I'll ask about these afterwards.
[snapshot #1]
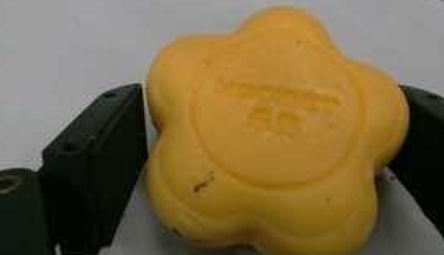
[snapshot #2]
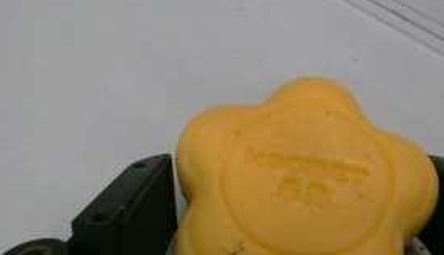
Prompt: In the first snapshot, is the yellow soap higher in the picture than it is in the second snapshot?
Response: yes

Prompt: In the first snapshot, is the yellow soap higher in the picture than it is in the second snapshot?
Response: yes

